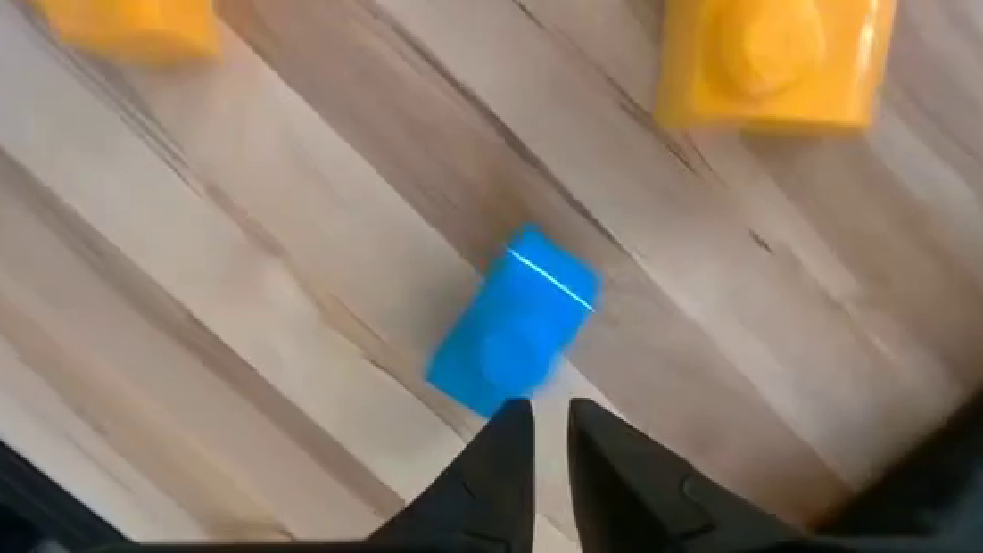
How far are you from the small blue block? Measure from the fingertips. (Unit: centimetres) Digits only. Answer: 7.1
